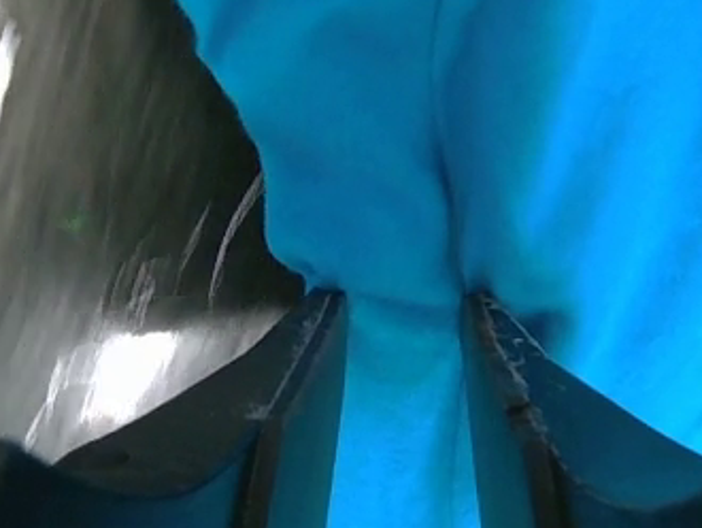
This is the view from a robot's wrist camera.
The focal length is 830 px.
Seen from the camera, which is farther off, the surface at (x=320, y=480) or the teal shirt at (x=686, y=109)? The teal shirt at (x=686, y=109)
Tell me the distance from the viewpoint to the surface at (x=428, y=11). 12.6 cm
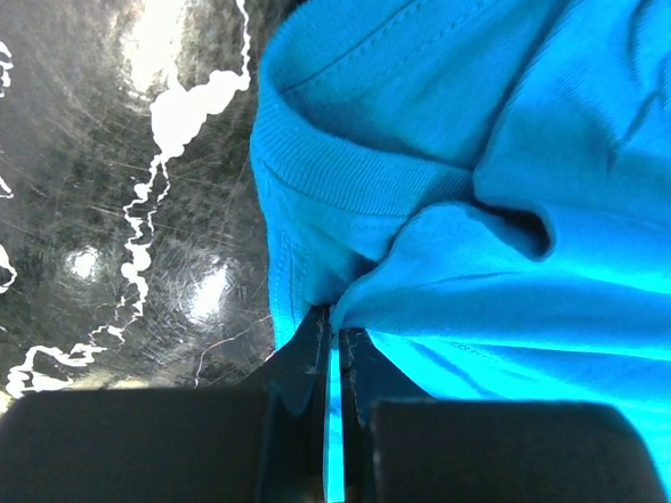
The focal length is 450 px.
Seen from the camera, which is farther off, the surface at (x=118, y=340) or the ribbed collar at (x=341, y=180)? The surface at (x=118, y=340)
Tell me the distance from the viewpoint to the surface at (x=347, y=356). 9.7 cm
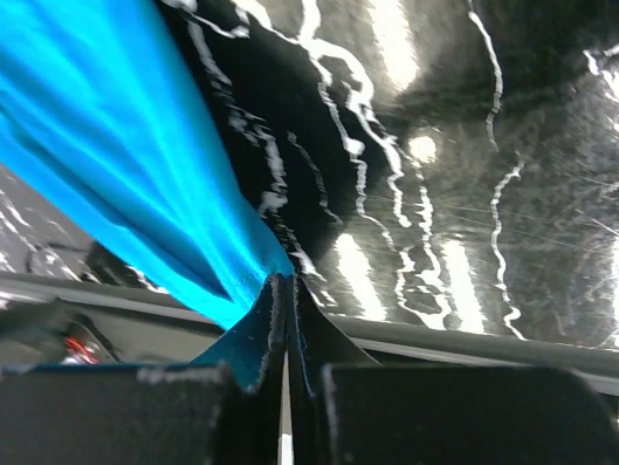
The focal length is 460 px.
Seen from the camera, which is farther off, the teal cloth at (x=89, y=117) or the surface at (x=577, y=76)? The teal cloth at (x=89, y=117)
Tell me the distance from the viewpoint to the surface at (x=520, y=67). 13.3 cm
